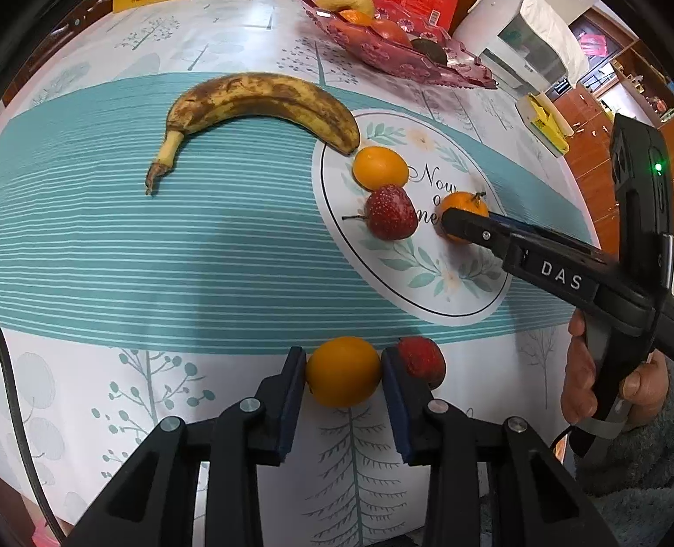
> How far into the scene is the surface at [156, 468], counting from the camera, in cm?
4.5
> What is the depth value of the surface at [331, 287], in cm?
15.0
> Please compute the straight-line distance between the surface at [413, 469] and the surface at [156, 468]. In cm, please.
14.6
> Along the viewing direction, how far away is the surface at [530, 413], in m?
0.177
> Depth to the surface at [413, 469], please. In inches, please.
5.1
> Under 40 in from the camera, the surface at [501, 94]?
Yes
